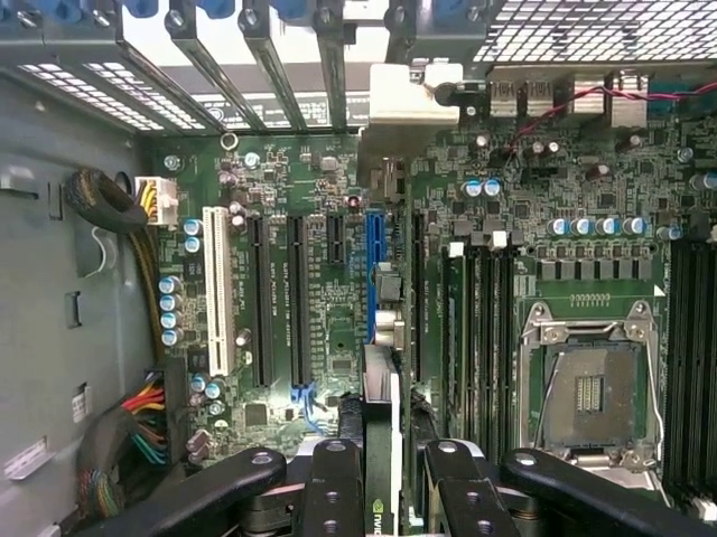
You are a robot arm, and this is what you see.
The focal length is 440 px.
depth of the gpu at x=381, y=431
12.9 cm.
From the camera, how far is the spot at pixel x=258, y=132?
About 22.7 cm from the camera.
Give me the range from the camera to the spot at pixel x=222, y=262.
Estimated at 22.2 cm.
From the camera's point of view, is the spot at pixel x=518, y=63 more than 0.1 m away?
yes
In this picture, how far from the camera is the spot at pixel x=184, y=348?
I'd estimate 23.4 cm.
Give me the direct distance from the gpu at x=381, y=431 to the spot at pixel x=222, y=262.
That's roughly 13.0 cm.
